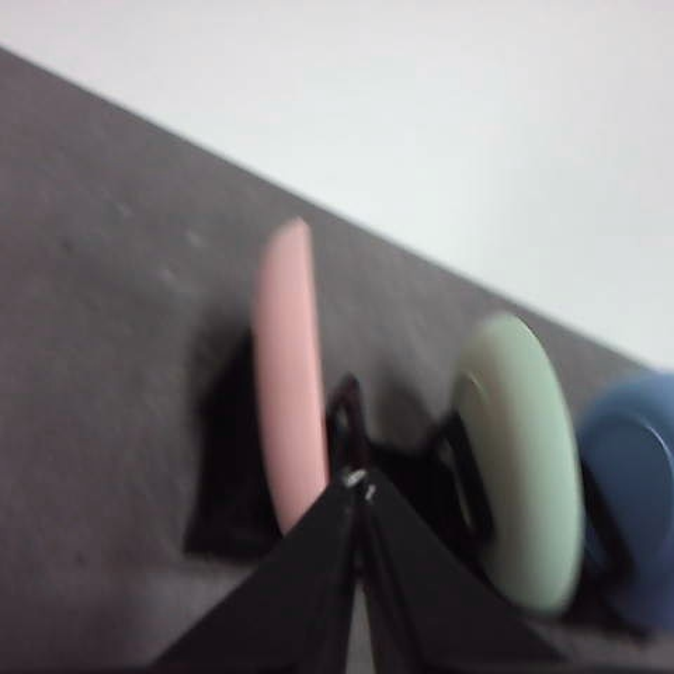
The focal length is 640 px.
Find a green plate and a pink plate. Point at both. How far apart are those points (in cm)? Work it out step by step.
Green plate: pixel (523, 457), depth ≈ 35.0 cm
Pink plate: pixel (289, 372), depth ≈ 27.8 cm
Difference in the image plane ≈ 13.0 cm
Depth difference = 35.0 - 27.8 = 7.2 cm
Total distance = √(difference in the image plane² + depth difference²) = √(13.0² + 7.2²) = 14.9 cm
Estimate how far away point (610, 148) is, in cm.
78.4
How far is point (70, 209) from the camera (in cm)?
51.7
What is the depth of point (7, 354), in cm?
38.7
